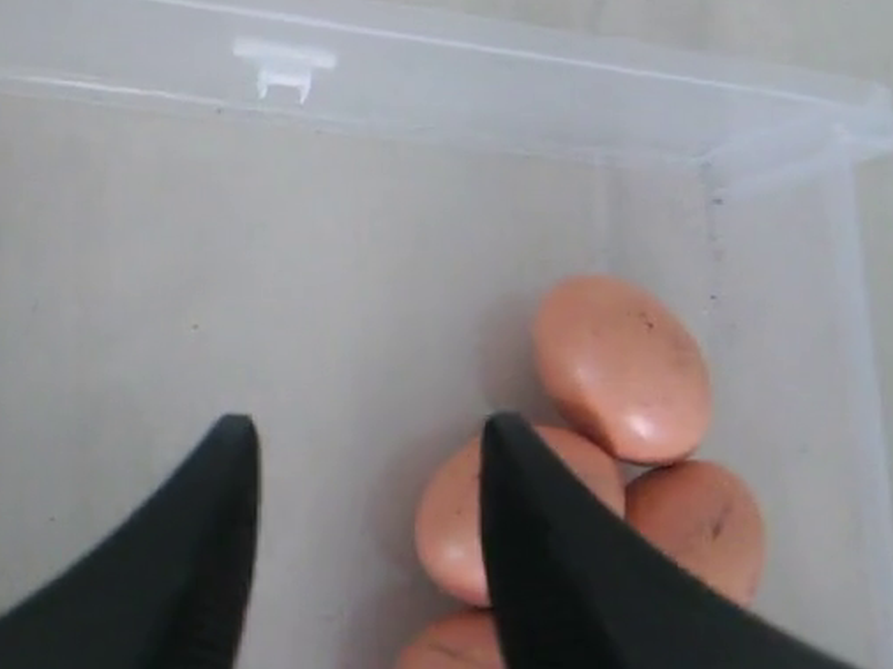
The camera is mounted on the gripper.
Prompt: Is the separation between the brown egg at (x=623, y=371) and the tool tip below 21 centimetres?
[a] No [b] Yes
Response: [b] Yes

Prompt: the move, not forward, that aims the claw at the orange-brown egg at (x=694, y=509)?
[a] 8.6 centimetres right, then 7.8 centimetres up [b] 8.6 centimetres left, then 7.8 centimetres up [c] 8.6 centimetres right, then 7.8 centimetres down [d] 8.6 centimetres left, then 7.8 centimetres down
Response: [c] 8.6 centimetres right, then 7.8 centimetres down

Prompt: 16 centimetres forward along the gripper axis — would that still leave it short of the orange-brown egg at (x=694, y=509)?
[a] No [b] Yes
Response: [a] No

